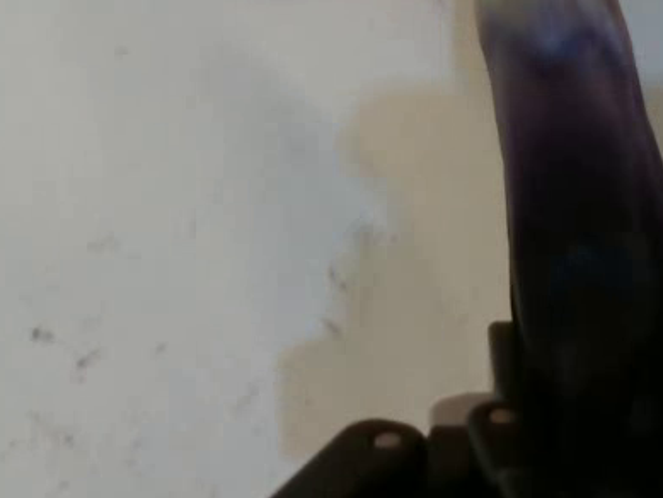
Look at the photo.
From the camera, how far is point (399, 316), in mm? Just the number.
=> 281
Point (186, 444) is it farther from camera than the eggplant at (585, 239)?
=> Yes.
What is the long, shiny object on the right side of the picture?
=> It looks like an eggplant
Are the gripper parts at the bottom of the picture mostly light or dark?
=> Mostly dark
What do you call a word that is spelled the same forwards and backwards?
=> A word that reads the same both ways is called a palindrome.
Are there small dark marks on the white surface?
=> Yes, several
